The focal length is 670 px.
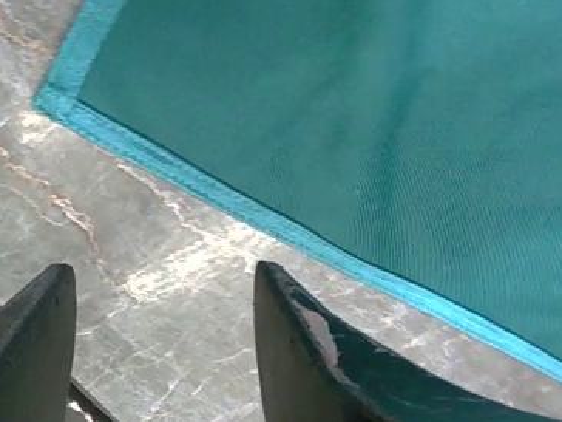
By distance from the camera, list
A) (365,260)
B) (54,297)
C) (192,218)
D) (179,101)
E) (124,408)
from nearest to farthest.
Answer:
(54,297) → (179,101) → (192,218) → (365,260) → (124,408)

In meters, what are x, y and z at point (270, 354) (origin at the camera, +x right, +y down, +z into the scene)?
(-0.002, 0.026, 0.123)

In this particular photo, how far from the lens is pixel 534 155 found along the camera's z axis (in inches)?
8.66

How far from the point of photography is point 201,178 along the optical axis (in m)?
0.200

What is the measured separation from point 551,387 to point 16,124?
0.779ft

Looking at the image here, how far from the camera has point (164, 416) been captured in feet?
0.859

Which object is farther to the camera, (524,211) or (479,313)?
(479,313)

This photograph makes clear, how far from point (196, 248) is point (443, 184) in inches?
3.15

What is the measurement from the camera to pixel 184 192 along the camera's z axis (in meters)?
0.202

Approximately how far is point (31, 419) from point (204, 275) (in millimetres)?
126

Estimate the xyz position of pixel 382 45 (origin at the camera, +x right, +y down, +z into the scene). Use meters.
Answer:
(0.026, -0.045, 0.187)

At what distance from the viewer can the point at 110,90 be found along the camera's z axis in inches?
6.96

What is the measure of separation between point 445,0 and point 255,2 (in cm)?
5.0

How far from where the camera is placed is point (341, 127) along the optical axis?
0.655 ft

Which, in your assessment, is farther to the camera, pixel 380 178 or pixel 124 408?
pixel 124 408

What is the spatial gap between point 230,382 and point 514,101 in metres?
0.140

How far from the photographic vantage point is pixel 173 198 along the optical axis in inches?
7.95

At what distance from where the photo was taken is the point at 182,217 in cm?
20.7

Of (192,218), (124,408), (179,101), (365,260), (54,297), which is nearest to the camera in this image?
(54,297)

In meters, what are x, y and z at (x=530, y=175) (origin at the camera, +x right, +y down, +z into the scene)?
(0.076, -0.011, 0.224)

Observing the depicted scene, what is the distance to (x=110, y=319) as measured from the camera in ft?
0.741

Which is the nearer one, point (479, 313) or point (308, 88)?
point (308, 88)

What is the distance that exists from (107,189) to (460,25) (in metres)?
0.109
